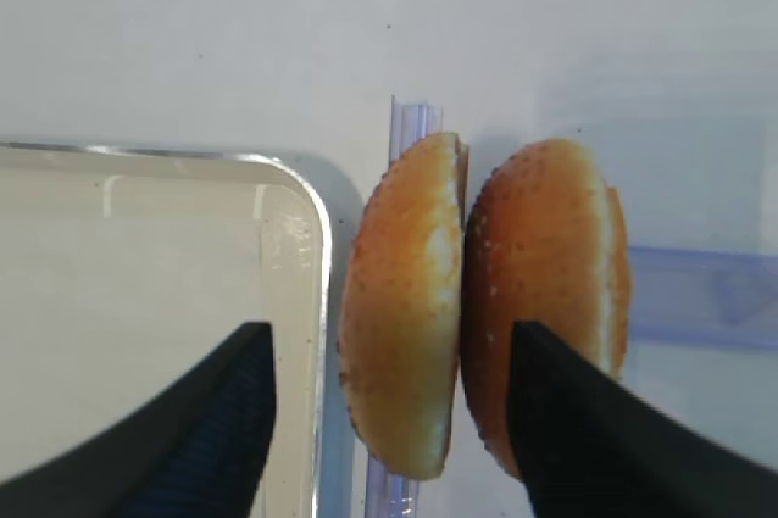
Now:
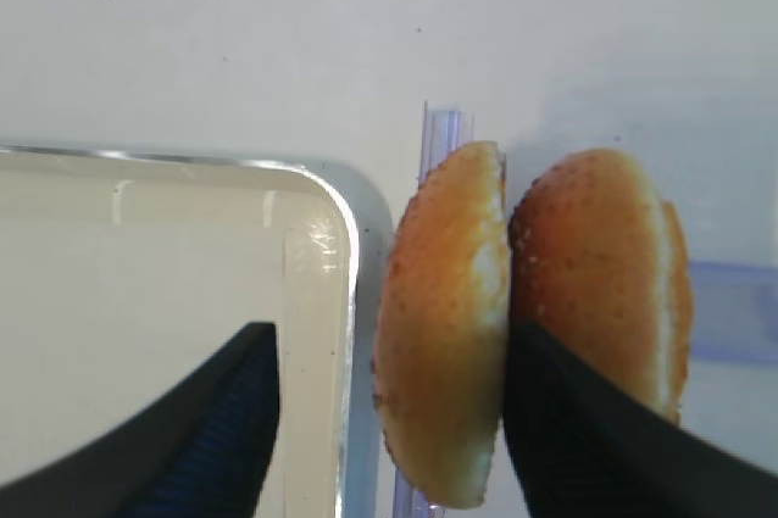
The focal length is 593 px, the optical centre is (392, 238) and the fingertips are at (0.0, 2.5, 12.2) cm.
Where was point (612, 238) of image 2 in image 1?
[558, 221]
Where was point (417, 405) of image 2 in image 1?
[376, 380]
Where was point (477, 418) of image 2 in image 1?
[431, 390]
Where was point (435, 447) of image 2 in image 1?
[394, 420]
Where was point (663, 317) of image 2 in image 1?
[604, 295]
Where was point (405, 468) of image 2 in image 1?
[367, 440]
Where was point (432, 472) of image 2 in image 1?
[391, 443]
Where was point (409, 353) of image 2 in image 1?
[368, 331]
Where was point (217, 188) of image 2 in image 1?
[198, 182]
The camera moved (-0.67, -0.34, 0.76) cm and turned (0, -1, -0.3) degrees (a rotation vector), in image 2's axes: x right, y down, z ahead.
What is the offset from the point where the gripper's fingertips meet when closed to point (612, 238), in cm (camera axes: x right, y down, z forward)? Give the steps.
In image 1: (558, 221)
Lens distortion: small
Without the rotation = (558, 221) rotated by (0, 1, 0.3) degrees = (569, 222)
Disparity in x = 569 - 612 = -43 px
Pixels from centre = 569 - 392 = 177 px
Depth = (focal length · move right - pixels from centre · move ahead) / disparity = (593 · (-0.67) - 177 · 0.76) / (-43) = (-397.31 - 134.52) / (-43) = -531.83 / (-43) = 12.4 cm
Right of the camera = (x - centre x) · depth / focal length = (612 - 392) · 12.4 / 593 = 4.6 cm
Down from the camera = (y - centre y) · depth / focal length = (238 - 238) · 12.4 / 593 = 0.0 cm
Offset = (right, down, depth) - fingertips = (4.6, 0.0, 12.4) - (0.0, 2.5, 12.2) = (4.6, -2.5, 0.2) cm
If I closed now, would that point be between the fingertips? no
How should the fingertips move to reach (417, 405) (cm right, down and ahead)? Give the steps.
In image 1: (376, 380)
Lens distortion: small
Without the rotation = (376, 380) rotated by (0, 1, 0.3) degrees = (386, 380)
Disparity in x = 386 - 417 = -31 px
Pixels from centre = 386 - 392 = -6 px
Depth = (focal length · move right - pixels from centre · move ahead) / disparity = (593 · (-0.67) - (-6) · 0.76) / (-31) = (-397.31 - (-4.56)) / (-31) = -392.75 / (-31) = 12.7 cm
Right of the camera = (x - centre x) · depth / focal length = (417 - 392) · 12.7 / 593 = 0.5 cm
Down from the camera = (y - centre y) · depth / focal length = (405 - 238) · 12.7 / 593 = 3.6 cm
Offset = (right, down, depth) - fingertips = (0.5, 3.6, 12.7) - (0.0, 2.5, 12.2) = (0.5, 1.1, 0.5) cm
If I closed now, would that point be between the fingertips? maybe
